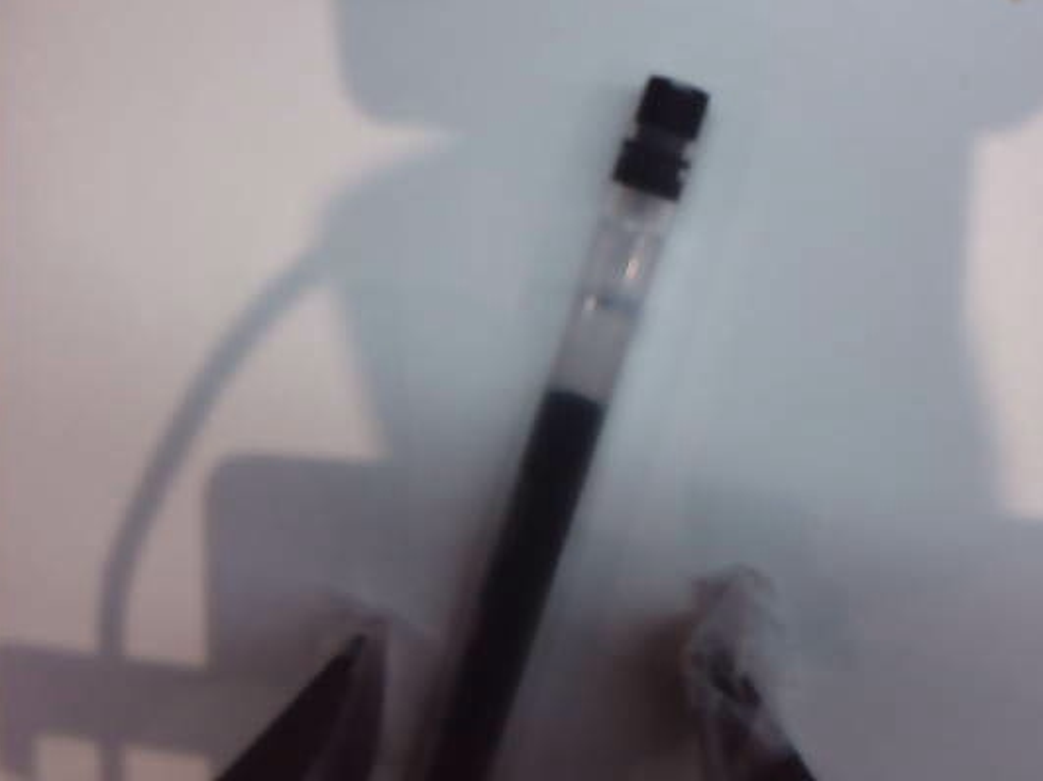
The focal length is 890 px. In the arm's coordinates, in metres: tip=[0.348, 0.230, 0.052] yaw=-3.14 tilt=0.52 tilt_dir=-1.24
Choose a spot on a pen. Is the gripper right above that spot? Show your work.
Pen: pixel (576, 430)
Where the gripper would land: (557, 628)
Offset right in the picture ≈ 0.001 m
Offset up in the picture ≈ 0.023 m
Picture right, in the arm's axes = (cos(yaw), sin(yaw)) = (cos(-3.14), sin(-3.14)) = (-1.000, -0.002)
Picture up, in the arm's axes = (-sin(yaw), cos(yaw)) = (0.002, -1.000)
Move = offset right × picture right + offset up × picture up = 0.001 × (-1.000, -0.002) + 0.023 × (0.002, -1.000) = (-0.001, -0.023) m
Goal = tip + move = (0.348, 0.230) + (-0.001, -0.023) = (0.347, 0.207) m
Distance to move = √((-0.001)² + (-0.023)²) = 0.023 m
Lined up (within 0.02 m)? 0.023 ≥ 0.02, so no
